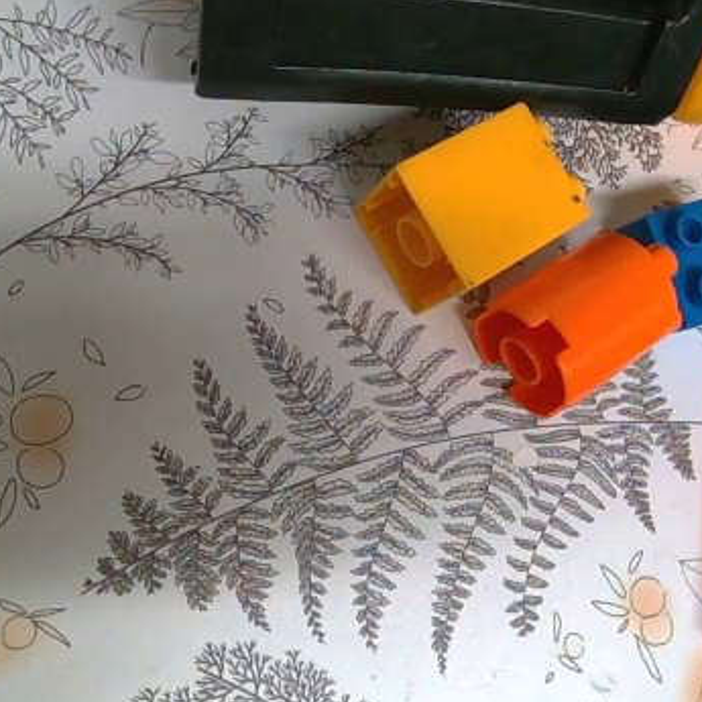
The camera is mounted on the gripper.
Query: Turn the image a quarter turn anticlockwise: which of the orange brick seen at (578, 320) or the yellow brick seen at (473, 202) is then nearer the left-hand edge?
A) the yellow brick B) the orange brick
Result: A
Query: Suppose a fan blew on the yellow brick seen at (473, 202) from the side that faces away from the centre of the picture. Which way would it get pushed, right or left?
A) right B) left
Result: B
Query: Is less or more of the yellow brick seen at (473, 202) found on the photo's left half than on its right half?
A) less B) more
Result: A
